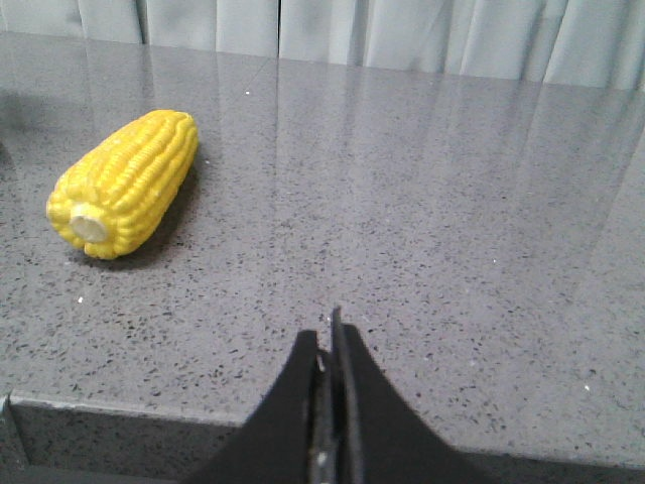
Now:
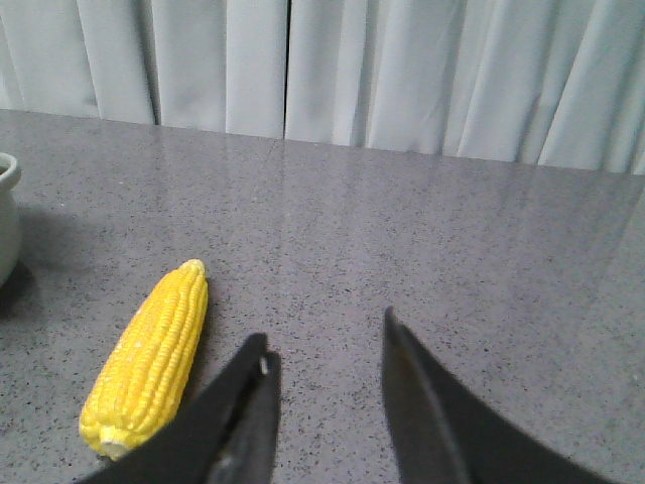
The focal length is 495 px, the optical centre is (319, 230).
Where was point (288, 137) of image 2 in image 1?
[282, 56]
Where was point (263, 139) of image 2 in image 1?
[256, 57]
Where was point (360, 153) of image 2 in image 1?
[357, 71]
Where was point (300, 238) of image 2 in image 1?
[298, 120]
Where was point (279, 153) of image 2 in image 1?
[273, 70]
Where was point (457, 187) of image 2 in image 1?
[461, 94]
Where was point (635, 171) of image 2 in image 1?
[643, 88]
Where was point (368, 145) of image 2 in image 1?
[366, 64]
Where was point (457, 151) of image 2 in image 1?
[459, 69]
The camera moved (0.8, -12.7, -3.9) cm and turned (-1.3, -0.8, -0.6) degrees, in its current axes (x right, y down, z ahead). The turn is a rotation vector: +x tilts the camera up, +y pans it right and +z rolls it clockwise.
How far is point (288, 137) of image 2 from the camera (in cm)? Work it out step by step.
Same point in image 1: (282, 56)
Lens distortion: small
With the camera's turn undone = (282, 56) rotated by (1.3, 0.8, 0.6) degrees = (291, 43)
Parallax in y = 43 − 137 = -94 px
Pixels from centre = 43 − 230 = -187 px
Depth = (focal length × move down − pixels from centre × move ahead) / parallax = (495 × (-12.7) − (-187) × (-3.9)) / (-94) = (-6286.5 − 729.3) / (-94) = -7015.8 / (-94) = 74.6 cm
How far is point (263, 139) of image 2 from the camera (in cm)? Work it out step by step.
Same point in image 1: (256, 57)
Lens distortion: small
With the camera's turn undone = (256, 57) rotated by (1.3, 0.8, 0.6) degrees = (264, 44)
Parallax in y = 44 − 139 = -95 px
Pixels from centre = 44 − 230 = -186 px
Depth = (focal length × move down − pixels from centre × move ahead) / parallax = (495 × (-12.7) − (-186) × (-3.9)) / (-95) = (-6286.5 − 725.4) / (-95) = -7011.9 / (-95) = 73.8 cm
